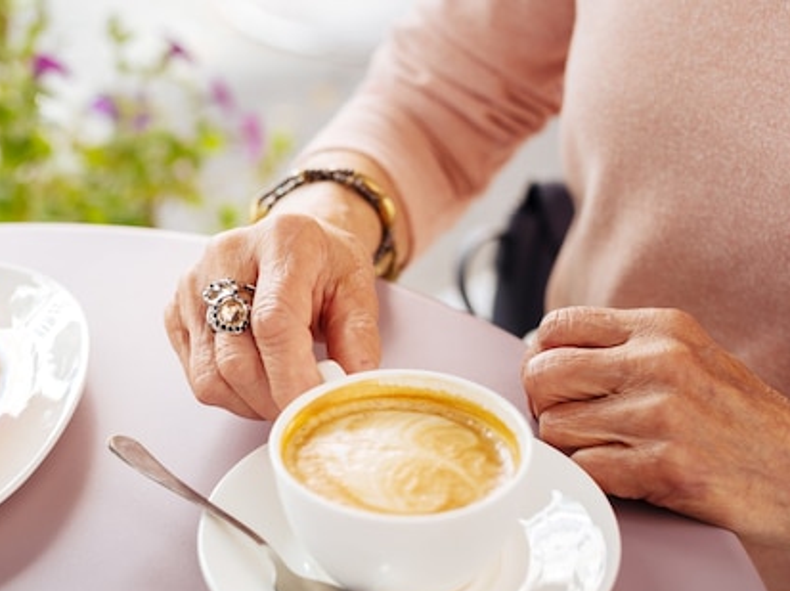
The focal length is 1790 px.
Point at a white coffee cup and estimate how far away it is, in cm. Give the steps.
Position in the image: (402, 479)
Edges: (270, 459), (523, 496)
Span in the image = sqrt((523 - 270)^2 + (496 - 459)^2) = 256 px
Actual span: about 9.0 cm
Distance = focal length * actual span / span in the image = 1790 * 9.0 / 256 = 62.9 cm
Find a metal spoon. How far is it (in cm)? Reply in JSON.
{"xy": [287, 582], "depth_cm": 63.7}
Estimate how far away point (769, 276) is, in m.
0.81
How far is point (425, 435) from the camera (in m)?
0.66
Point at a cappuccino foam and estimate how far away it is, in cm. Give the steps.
Position in the image: (398, 450)
Edges: (284, 444), (515, 456)
Span in the image = sqrt((515 - 284)^2 + (456 - 444)^2) = 231 px
Actual span: about 8.4 cm
Distance = focal length * actual span / span in the image = 1790 * 8.4 / 231 = 65.1 cm
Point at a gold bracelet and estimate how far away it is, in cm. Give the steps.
Position in the image: (356, 186)
Edges: (282, 180), (395, 240)
Span in the image = sqrt((395 - 282)^2 + (240 - 180)^2) = 128 px
Actual span: about 6.4 cm
Distance = focal length * actual span / span in the image = 1790 * 6.4 / 128 = 89.5 cm
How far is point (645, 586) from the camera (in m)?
0.66
